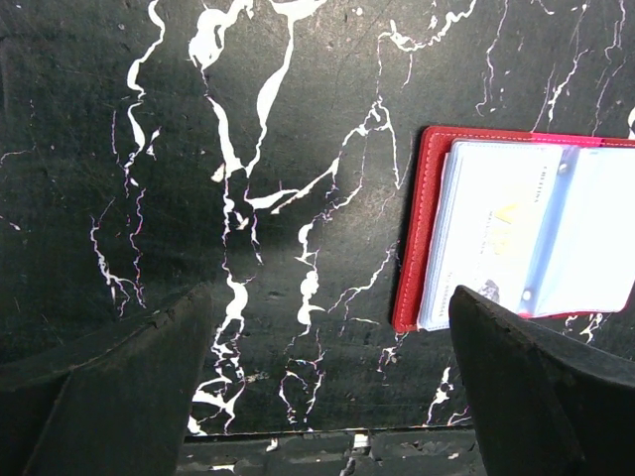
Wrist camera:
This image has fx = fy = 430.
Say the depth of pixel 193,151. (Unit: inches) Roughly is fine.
Maybe 7in.

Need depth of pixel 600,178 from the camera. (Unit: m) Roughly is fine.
0.21m from the camera.

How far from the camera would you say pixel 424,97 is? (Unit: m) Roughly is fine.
Looks like 0.18m.

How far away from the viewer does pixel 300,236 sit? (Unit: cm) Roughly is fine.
19cm, roughly.

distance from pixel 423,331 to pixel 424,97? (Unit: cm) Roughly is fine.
Close to 12cm.

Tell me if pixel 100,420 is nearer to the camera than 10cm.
yep

